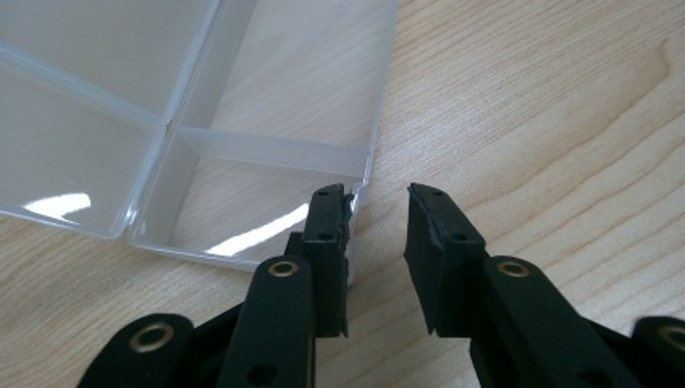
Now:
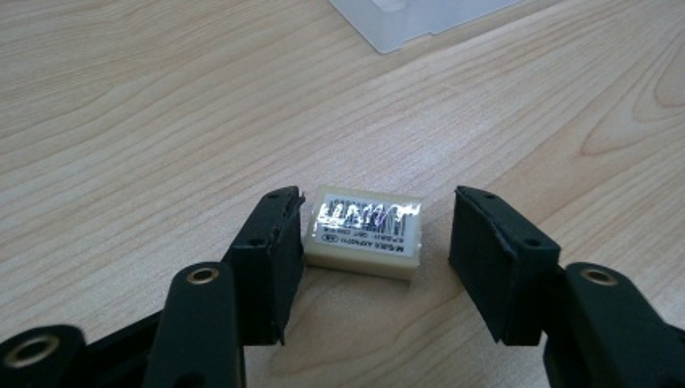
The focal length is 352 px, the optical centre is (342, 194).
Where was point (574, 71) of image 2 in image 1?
out of view
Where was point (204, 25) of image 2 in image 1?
[104, 311]
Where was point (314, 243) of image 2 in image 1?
moved
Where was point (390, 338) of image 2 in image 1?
out of view
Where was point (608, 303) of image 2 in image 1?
on the gripper
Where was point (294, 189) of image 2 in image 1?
on the gripper
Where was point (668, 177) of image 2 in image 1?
out of view
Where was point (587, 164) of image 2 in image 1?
out of view
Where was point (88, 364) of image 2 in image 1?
on the gripper
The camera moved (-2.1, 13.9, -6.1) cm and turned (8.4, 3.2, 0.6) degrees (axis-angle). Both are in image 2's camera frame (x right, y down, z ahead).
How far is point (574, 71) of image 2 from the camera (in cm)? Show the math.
In image 1: out of view, so can't triangulate
Estimated depth: about 15.1 cm
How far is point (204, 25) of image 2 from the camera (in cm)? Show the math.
In image 1: (104, 311)
Lens distortion: small
Without the rotation = (104, 311) rotated by (-8.4, -3.2, -0.6) degrees = (59, 381)
Parallax in y = 381 - 25 = 356 px
Pixels from centre = 381 - 194 = 187 px
Depth = (focal length * move down - pixels from centre * move ahead) / parallax = (352 * 13.9 - 187 * (-6.1)) / 356 = (4892.8 - (-1140.7)) / 356 = 6033.5 / 356 = 16.9 cm
